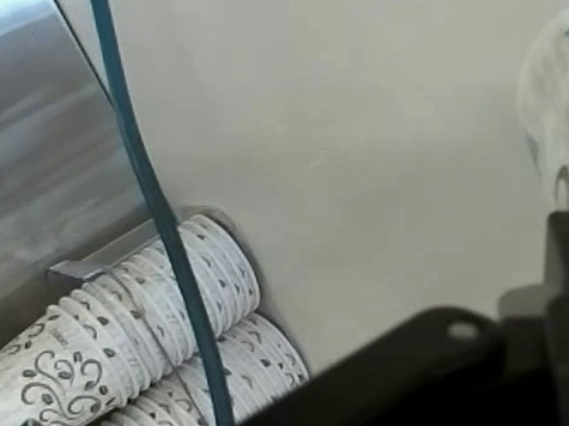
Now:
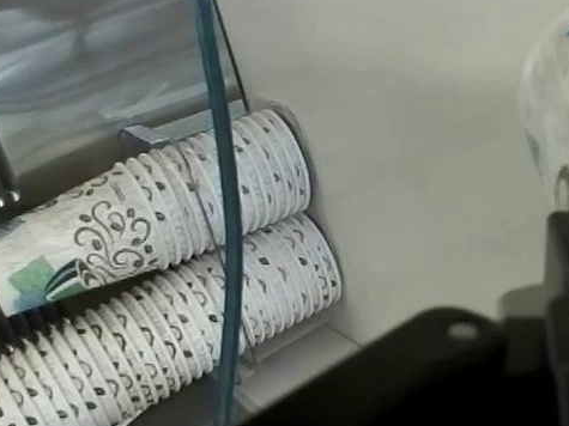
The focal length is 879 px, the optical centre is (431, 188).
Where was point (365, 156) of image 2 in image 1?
[315, 244]
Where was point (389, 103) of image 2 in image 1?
[333, 188]
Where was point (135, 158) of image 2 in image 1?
[69, 296]
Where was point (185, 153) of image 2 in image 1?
[121, 280]
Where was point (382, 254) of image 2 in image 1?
[350, 338]
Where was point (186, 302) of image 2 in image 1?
out of view
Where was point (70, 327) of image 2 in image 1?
out of view
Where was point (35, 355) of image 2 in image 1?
out of view
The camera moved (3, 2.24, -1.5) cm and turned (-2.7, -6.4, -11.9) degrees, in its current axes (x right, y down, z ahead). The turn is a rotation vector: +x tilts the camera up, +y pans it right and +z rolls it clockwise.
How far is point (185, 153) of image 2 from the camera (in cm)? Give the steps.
Same point in image 1: (121, 280)
Lens distortion: small
Without the rotation = (121, 280) rotated by (2.7, 6.4, 11.9) degrees = (220, 183)
Parallax in x = 220 - 185 = 35 px
Pixels from centre = 220 - 431 = -211 px
Depth = (focal length · move right - pixels from centre · move ahead) / parallax = (879 · 3 - (-211) · (-1.5)) / 35 = (2637 - 316.5) / 35 = 2320.5 / 35 = 66.3 cm
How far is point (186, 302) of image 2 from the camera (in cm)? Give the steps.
Same point in image 1: out of view, so can't triangulate
Depth ≈ 67.0 cm
